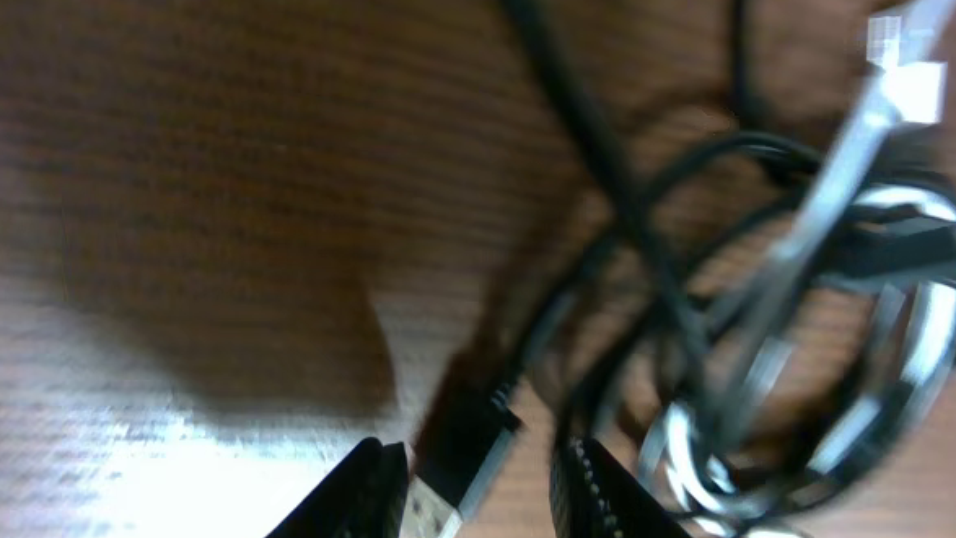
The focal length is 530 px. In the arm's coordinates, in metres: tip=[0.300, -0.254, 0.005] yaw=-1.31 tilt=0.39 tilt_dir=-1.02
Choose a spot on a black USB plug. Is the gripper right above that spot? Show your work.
Black USB plug: pixel (473, 429)
Spot straight below the gripper: (457, 434)
Offset right in the picture ≈ 0.004 m
Offset up in the picture ≈ 0.000 m
Picture right, in the arm's axes = (cos(yaw), sin(yaw)) = (cos(-1.31), sin(-1.31)) = (0.258, -0.966)
Picture up, in the arm's axes = (-sin(yaw), cos(yaw)) = (0.966, 0.258)
Move = offset right × picture right + offset up × picture up = 0.004 × (0.258, -0.966) + 0.000 × (0.966, 0.258) = (0.001, -0.004) m
Target = tip + move = (0.300, -0.254) + (0.001, -0.004) = (0.301, -0.258) m
Distance to move = √(0.001² + (-0.004)²) = 0.004 m
Lined up (within 0.02 m)? 0.004 < 0.02, so yes
